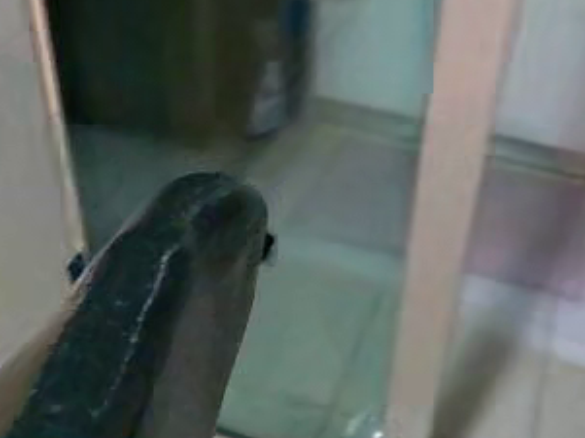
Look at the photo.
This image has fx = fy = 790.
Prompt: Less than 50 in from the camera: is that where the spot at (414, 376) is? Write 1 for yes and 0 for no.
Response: 1

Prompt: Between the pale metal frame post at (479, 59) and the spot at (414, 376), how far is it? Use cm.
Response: 36.3 cm.

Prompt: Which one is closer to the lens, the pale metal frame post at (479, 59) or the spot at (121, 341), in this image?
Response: The spot at (121, 341).

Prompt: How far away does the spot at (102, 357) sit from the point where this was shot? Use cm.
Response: 6.3 cm.

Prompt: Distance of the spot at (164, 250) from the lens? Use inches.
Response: 2.9 in.

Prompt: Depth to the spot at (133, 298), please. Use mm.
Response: 68 mm.

